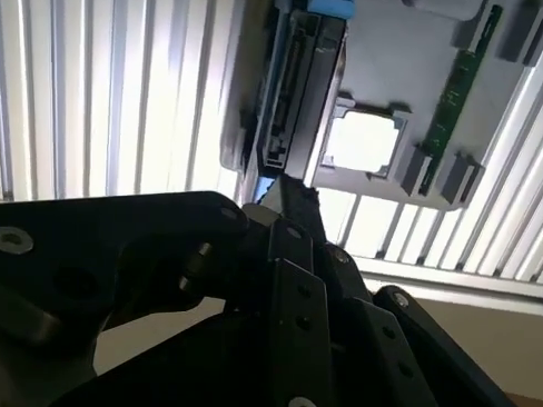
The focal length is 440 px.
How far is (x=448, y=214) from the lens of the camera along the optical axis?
37.9 cm

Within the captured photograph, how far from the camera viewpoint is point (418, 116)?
331mm

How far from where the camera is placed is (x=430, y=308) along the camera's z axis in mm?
436

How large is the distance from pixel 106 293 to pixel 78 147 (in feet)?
0.986

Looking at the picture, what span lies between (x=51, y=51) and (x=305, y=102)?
223 mm

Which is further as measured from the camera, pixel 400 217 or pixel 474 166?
pixel 400 217

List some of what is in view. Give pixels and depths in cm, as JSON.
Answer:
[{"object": "memory stick", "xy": [463, 72], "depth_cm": 30.7}]

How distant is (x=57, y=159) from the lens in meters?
0.346

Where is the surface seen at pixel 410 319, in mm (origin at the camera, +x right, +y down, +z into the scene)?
(35, 30, 111)

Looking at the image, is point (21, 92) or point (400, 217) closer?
point (21, 92)

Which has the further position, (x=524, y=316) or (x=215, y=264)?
(x=524, y=316)

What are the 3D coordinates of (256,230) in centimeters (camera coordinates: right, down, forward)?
(-0.4, 0.8, 12.3)

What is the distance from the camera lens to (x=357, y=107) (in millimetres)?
326

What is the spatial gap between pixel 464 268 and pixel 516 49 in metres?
0.199

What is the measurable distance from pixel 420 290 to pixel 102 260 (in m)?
0.383

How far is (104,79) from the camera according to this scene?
31.9 centimetres

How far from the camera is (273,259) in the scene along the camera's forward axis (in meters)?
0.104

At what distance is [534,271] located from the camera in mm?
414
